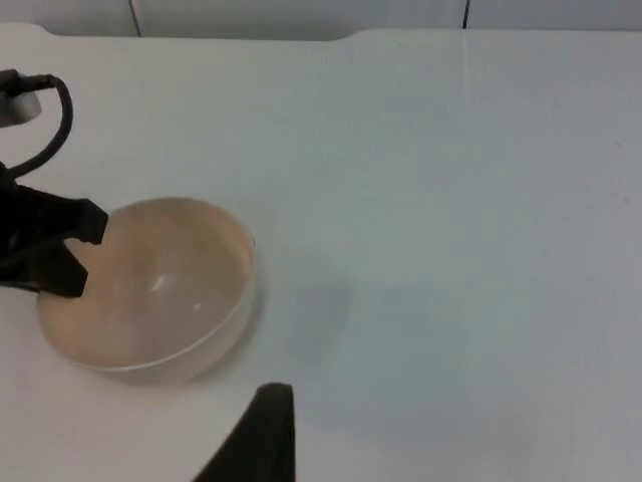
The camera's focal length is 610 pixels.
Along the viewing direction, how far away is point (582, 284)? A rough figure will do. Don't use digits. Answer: Nineteen inches.
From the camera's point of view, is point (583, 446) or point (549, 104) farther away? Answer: Point (549, 104).
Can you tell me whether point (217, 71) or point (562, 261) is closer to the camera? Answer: Point (562, 261).
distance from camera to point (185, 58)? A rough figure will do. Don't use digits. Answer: Twenty-eight inches.
